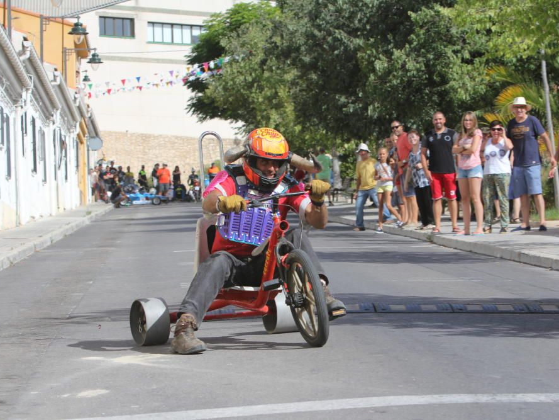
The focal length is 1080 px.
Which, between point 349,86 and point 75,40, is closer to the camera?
point 349,86

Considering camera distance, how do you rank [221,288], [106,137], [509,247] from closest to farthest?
[221,288]
[509,247]
[106,137]

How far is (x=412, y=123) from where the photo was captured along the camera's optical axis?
2583 centimetres

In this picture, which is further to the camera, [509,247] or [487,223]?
[487,223]

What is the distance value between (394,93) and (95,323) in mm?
17707

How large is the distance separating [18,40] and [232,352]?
103ft

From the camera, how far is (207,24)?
6840cm

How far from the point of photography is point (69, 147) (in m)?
46.3

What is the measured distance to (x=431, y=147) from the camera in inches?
680

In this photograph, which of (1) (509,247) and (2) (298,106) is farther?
(2) (298,106)

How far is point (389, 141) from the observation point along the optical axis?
23.0 meters

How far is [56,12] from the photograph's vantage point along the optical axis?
2531 cm

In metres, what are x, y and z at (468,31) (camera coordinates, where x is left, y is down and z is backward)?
(-4.37, -4.11, -24.93)

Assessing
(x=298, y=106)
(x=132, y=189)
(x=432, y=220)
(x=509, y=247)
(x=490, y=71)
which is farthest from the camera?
(x=132, y=189)

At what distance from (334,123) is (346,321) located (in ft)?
68.5

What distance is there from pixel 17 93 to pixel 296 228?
21765 mm

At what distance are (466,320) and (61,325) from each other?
10.5ft

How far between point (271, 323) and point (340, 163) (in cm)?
4433

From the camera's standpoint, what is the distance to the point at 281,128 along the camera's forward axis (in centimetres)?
4878

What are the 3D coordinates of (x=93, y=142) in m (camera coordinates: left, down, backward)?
(8.58, -3.10, -49.86)

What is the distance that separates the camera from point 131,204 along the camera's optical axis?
49.1 metres

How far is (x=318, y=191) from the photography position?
7.02m

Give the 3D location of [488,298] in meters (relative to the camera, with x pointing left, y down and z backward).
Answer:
(-1.84, 0.78, -9.50)
